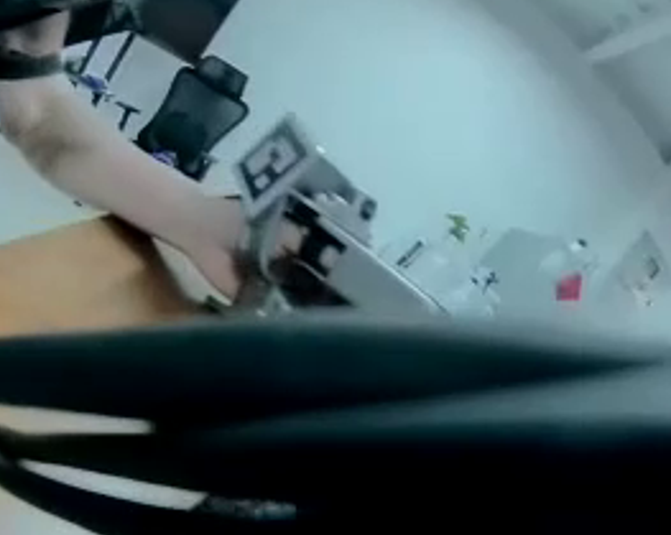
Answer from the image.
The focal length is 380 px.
**Need the farther of point column 391, row 278 and point column 603, row 322 from the camera.**
point column 603, row 322

**Point column 516, row 294 from point column 383, row 179, distance?**
1.06m

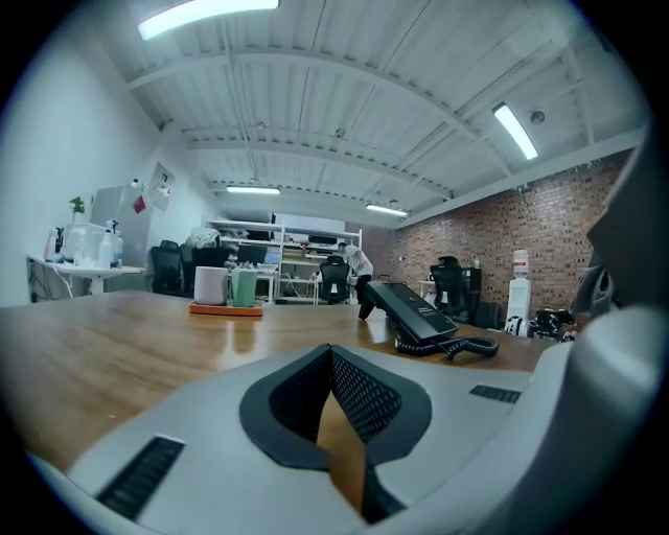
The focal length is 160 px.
**Need the farther of point column 450, row 247 and point column 247, row 153 from the camera.**
point column 450, row 247

**Point column 345, row 167 from point column 465, row 353, distance?**
3.55m

